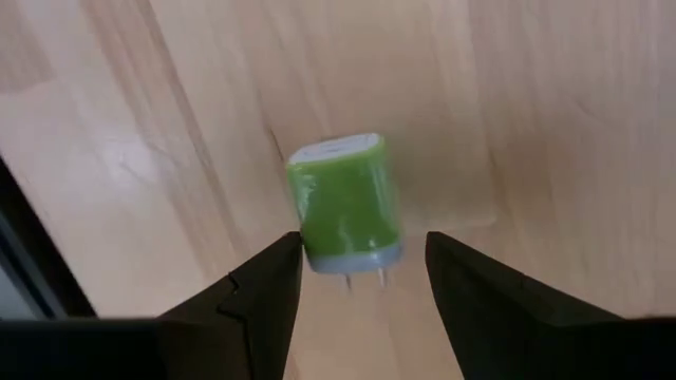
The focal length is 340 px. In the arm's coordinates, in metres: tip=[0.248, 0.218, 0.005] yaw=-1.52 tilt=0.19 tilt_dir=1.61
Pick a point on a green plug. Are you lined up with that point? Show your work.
Green plug: pixel (345, 201)
Spot straight below the gripper: (369, 246)
Error right in the image ≈ -0.006 m
Error up in the image ≈ 0.019 m
Image right, in the arm's axes = (cos(yaw), sin(yaw)) = (cos(-1.52), sin(-1.52)) = (0.051, -0.999)
Image up, in the arm's axes = (-sin(yaw), cos(yaw)) = (0.999, 0.051)
Move = error right × image right + error up × image up = -0.006 × (0.051, -0.999) + 0.019 × (0.999, 0.051) = (0.019, 0.007) m
Goal = tip + move = (0.248, 0.218) + (0.019, 0.007) = (0.267, 0.225) m
Distance to move = √(0.019² + 0.007²) = 0.02025 m
Lined up (within 0.02 m)? 0.02025 ≥ 0.02, so no
